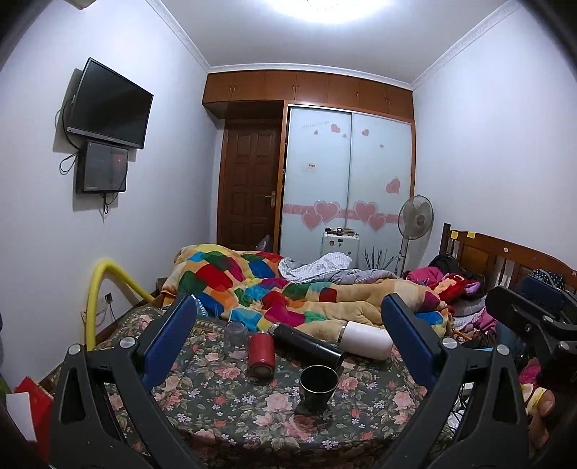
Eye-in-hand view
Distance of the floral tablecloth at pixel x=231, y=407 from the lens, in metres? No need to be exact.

0.3

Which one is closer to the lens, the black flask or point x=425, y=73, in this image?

black flask

